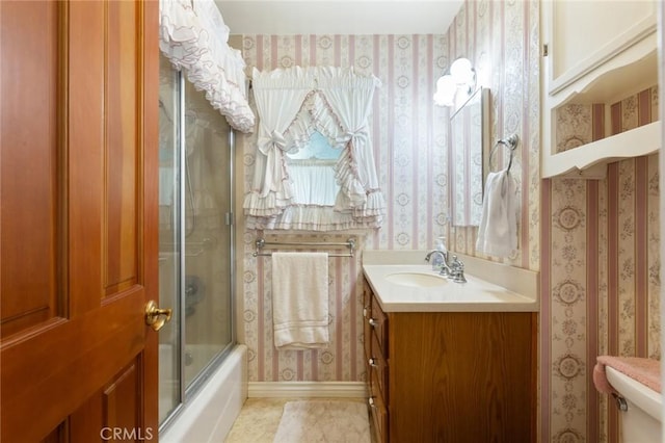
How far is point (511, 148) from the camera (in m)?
1.27
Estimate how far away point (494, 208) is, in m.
1.25
